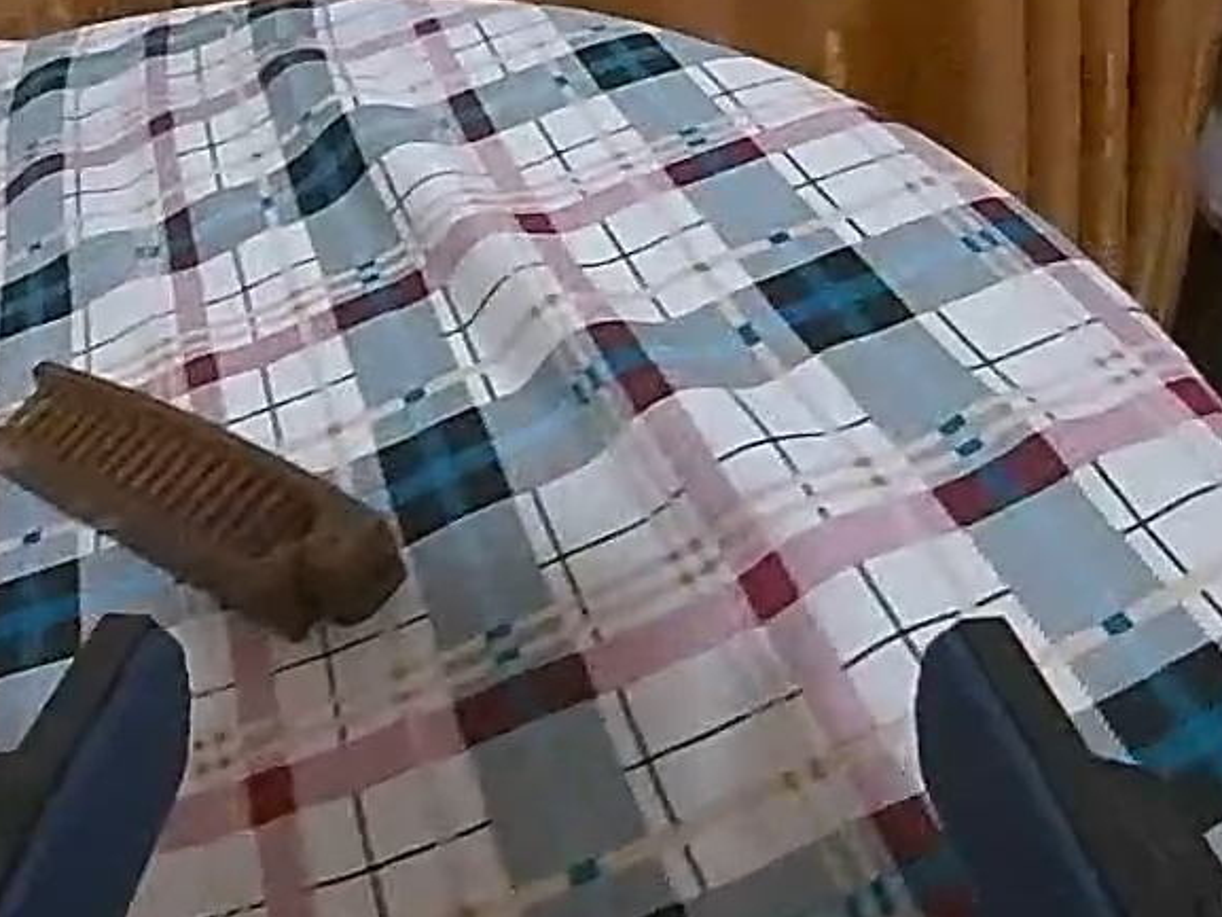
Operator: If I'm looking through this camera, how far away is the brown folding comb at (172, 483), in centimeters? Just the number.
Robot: 23
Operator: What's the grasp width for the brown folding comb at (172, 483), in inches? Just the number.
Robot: 1
